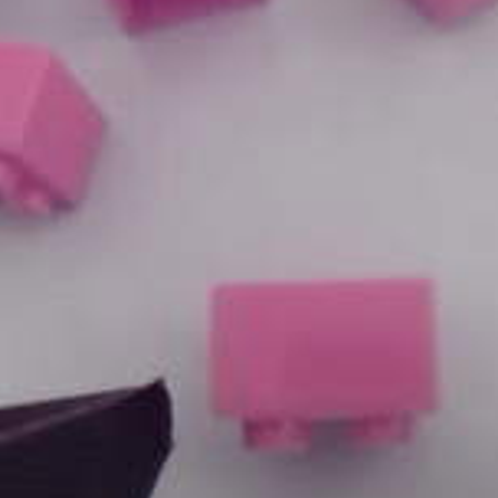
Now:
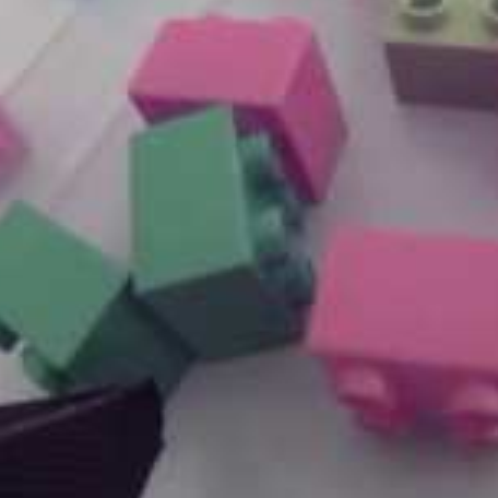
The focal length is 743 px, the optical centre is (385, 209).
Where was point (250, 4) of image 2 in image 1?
out of view
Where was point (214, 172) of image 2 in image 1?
out of view
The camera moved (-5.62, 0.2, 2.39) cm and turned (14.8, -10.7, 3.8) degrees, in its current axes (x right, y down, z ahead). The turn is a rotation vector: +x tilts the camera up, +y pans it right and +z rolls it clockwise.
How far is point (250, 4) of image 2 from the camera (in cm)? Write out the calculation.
In image 1: out of view, so can't triangulate
Estimated depth ~ 18.0 cm
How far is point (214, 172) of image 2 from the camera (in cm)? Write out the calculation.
In image 1: out of view, so can't triangulate
Estimated depth ~ 11.5 cm
